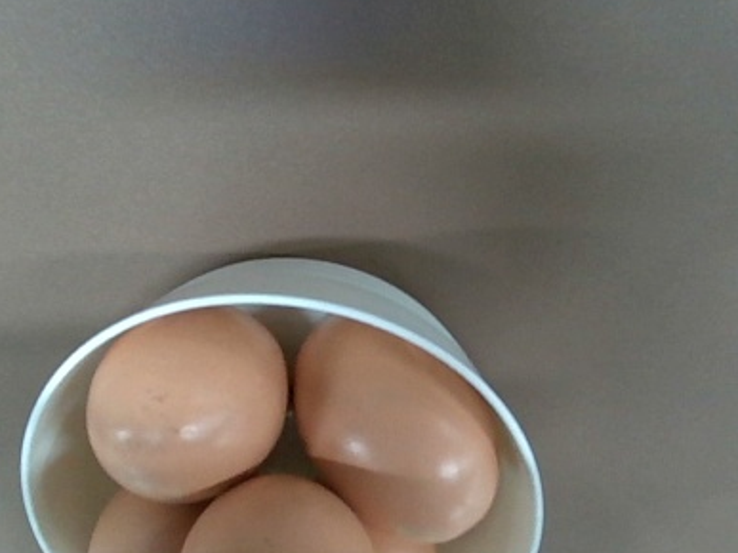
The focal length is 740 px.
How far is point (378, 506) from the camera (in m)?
0.162
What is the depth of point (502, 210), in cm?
17.3
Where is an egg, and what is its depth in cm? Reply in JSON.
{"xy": [189, 389], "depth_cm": 14.9}
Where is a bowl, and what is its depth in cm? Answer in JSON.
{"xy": [292, 294], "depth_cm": 13.8}
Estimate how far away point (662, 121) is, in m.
0.161
